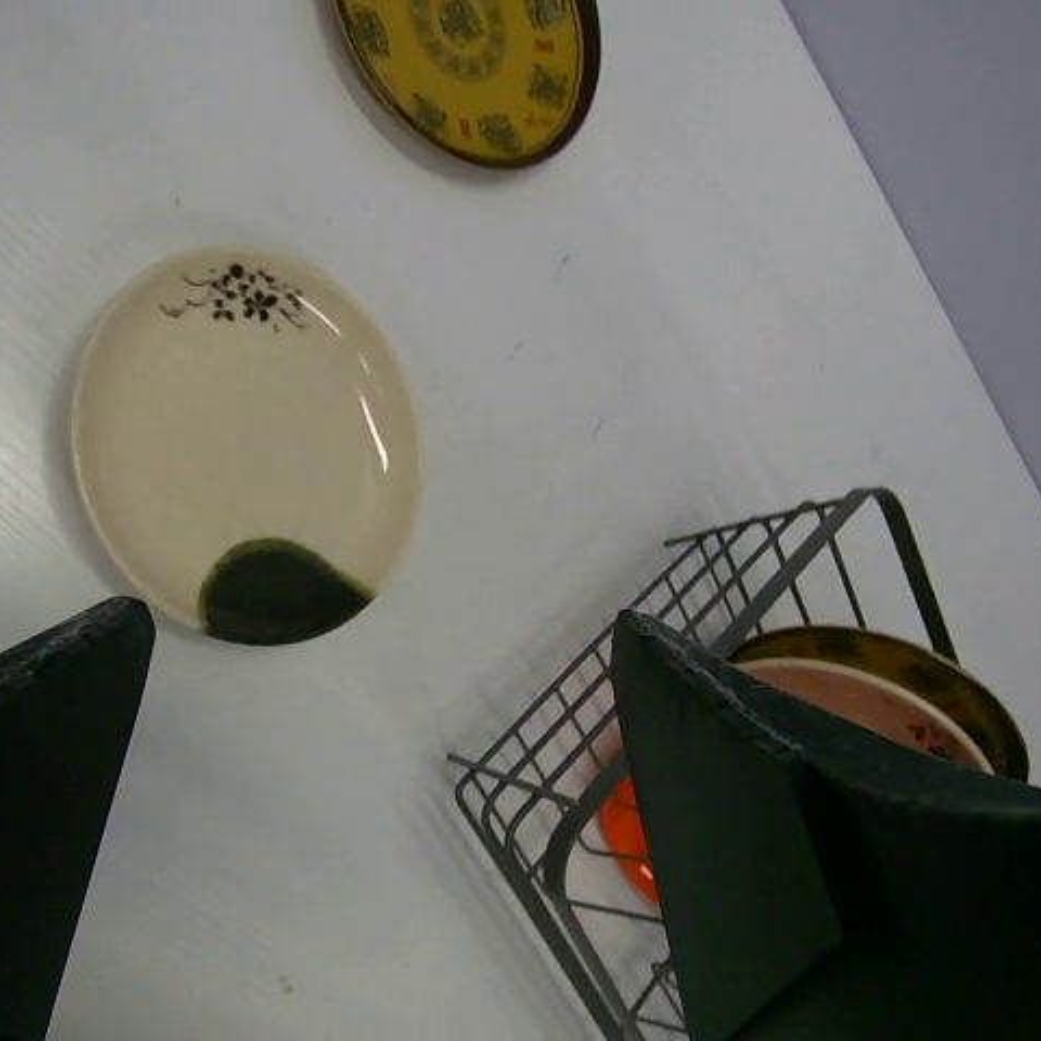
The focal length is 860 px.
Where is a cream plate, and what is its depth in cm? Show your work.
Position in the image: (248, 439)
Edge pixels: (246, 250), (246, 643)
Size in the image = 643 - 250 = 393 px
Real size: about 15.2 cm
Depth = focal length * real size / size in the image = 860 * 15.2 / 393 = 33.3 cm
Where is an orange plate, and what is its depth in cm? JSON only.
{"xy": [619, 818], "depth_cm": 44.2}
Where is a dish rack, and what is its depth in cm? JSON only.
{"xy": [528, 833], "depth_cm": 41.8}
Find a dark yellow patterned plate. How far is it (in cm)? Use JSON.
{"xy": [489, 76], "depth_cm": 39.8}
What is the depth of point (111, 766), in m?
0.14
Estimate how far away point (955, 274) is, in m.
0.62
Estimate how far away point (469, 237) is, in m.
0.40
